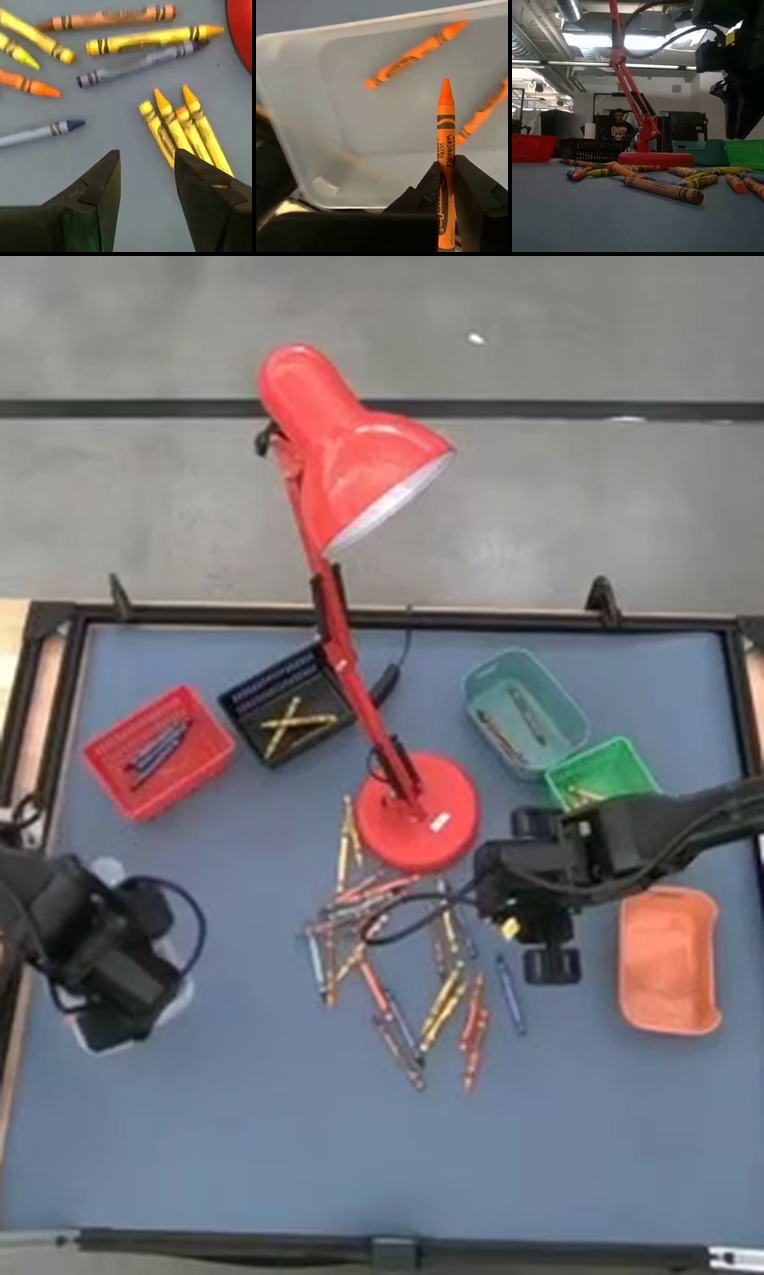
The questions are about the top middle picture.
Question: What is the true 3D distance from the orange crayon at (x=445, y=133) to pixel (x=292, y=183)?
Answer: 18.6 cm

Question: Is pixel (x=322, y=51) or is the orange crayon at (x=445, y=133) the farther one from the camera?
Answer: pixel (x=322, y=51)

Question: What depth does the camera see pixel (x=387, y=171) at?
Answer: 22.6 cm

